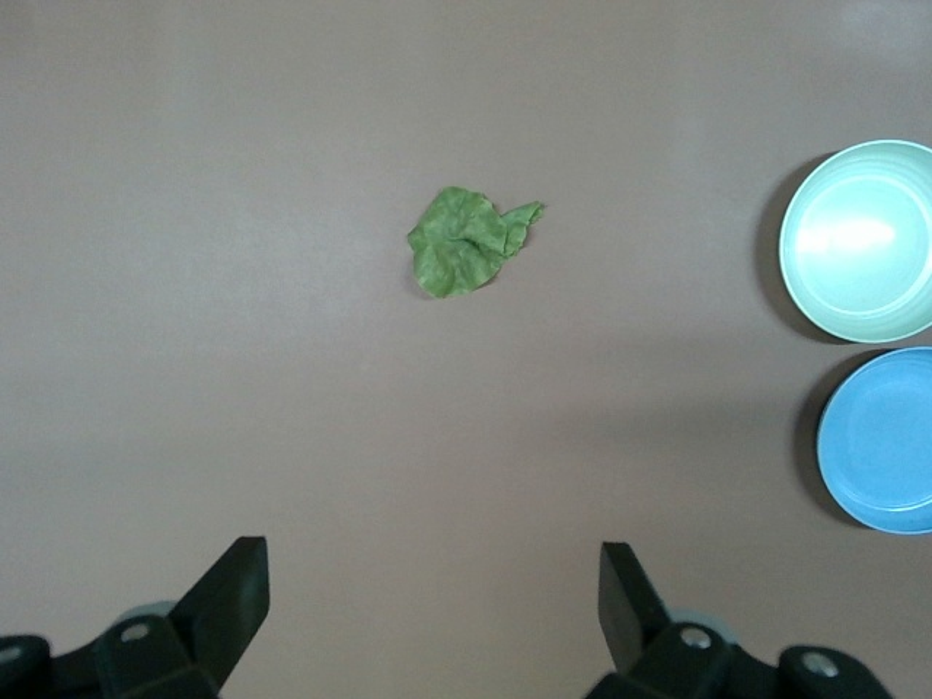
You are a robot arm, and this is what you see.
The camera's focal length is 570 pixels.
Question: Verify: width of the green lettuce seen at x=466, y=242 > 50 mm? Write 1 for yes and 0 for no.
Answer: 1

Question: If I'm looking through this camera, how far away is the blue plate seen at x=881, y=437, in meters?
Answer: ~0.585 m

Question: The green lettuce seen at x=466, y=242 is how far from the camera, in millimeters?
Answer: ~568 mm

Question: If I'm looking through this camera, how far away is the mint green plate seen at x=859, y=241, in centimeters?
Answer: ~56.7 cm

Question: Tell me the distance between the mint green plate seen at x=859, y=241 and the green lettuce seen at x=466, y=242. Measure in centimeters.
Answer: ~39.9 cm

